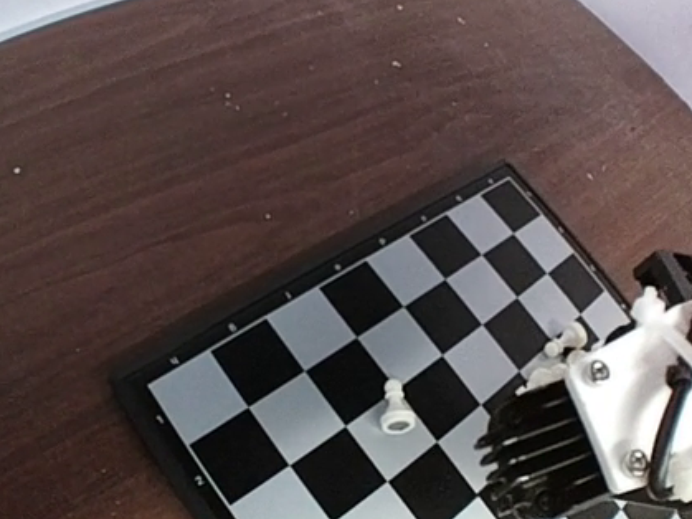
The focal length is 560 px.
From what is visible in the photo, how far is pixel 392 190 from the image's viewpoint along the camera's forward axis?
342 millimetres

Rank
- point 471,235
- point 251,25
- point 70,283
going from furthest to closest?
point 251,25
point 471,235
point 70,283

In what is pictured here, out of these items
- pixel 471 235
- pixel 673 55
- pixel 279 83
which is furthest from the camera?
pixel 673 55

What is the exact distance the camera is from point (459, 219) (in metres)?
0.32

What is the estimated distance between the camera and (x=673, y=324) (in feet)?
0.45

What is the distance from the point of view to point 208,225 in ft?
0.98

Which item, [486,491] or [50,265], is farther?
[50,265]

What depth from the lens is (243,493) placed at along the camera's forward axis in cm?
21.7

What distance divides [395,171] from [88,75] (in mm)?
217

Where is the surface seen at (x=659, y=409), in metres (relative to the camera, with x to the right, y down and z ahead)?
(0.081, 0.037, 0.124)

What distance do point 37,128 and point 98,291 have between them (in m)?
0.13

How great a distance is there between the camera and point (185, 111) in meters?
0.34

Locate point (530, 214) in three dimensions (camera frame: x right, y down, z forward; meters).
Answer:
(0.118, -0.030, 0.341)

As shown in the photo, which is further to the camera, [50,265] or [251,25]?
[251,25]

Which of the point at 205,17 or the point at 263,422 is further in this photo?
the point at 205,17

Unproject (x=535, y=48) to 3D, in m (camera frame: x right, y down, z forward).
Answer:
(0.180, -0.201, 0.485)

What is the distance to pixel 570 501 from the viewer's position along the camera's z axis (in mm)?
121

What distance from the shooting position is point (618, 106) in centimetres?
47.4

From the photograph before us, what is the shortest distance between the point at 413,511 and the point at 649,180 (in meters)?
0.35

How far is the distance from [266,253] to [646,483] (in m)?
0.22

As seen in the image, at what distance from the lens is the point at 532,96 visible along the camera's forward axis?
439 mm

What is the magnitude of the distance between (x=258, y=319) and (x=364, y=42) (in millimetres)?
261

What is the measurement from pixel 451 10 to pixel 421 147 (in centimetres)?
19.7
